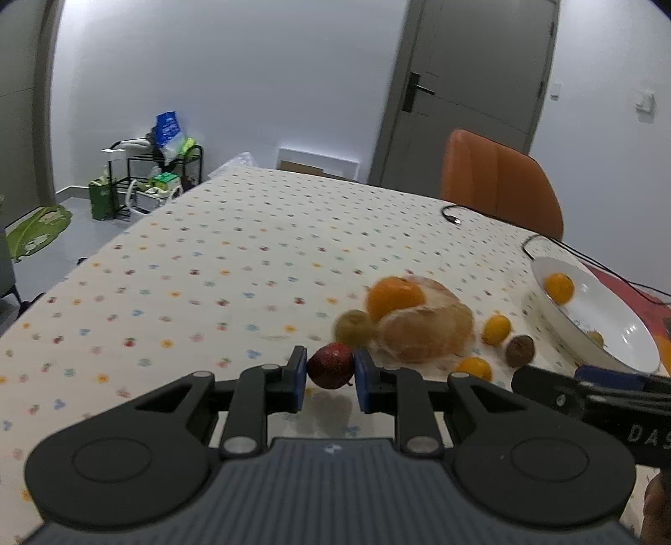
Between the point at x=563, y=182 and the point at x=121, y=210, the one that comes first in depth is the point at x=563, y=182.
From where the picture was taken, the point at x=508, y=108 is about 137.1 centimetres away.
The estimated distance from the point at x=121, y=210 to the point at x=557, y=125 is 271.0 centimetres.
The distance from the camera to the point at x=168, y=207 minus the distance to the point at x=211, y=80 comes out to -110.3 centimetres.
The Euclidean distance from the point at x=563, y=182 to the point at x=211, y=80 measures 196.7 centimetres.
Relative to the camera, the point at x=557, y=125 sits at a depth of 117.9 centimetres.
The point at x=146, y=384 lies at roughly 14.4 centimetres from the camera.
